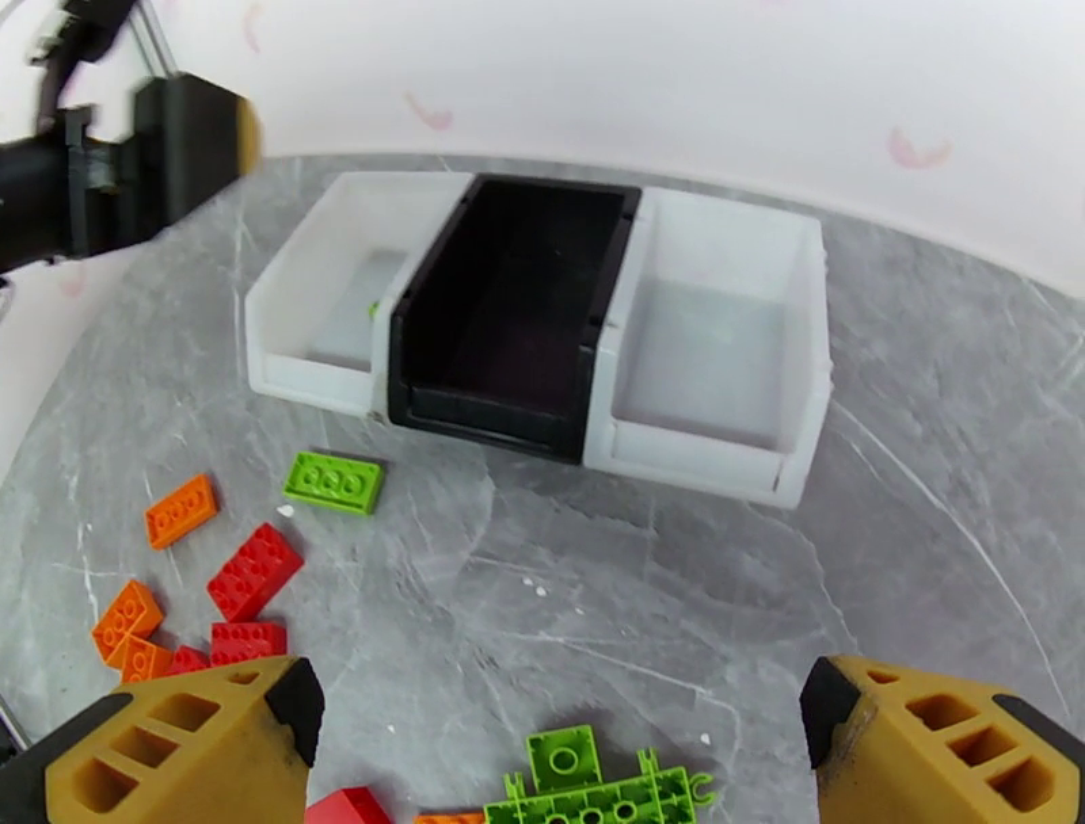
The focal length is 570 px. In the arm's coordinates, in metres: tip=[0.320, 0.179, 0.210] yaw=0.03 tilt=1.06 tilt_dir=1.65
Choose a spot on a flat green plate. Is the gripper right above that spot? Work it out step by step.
Flat green plate: pixel (332, 480)
Where the gripper would land: (597, 728)
Offset right in the picture: about -0.162 m
Offset up in the picture: about 0.145 m
Picture right, in the arm's axes = (cos(yaw), sin(yaw)) = (cos(0.03), sin(0.03)) = (1.000, 0.030)
Picture up, in the arm's axes = (-sin(yaw), cos(yaw)) = (-0.030, 1.000)
Move = offset right * picture right + offset up * picture up = -0.162 * (1.000, 0.030) + 0.145 * (-0.030, 1.000) = (-0.166, 0.140) m
Target = tip + move = (0.320, 0.179) + (-0.166, 0.140) = (0.154, 0.319) m
Length of the move = sqrt((-0.166)^2 + 0.140^2) = 0.217 m
Lined up (within 0.02 m)? 0.217 >= 0.02, so no
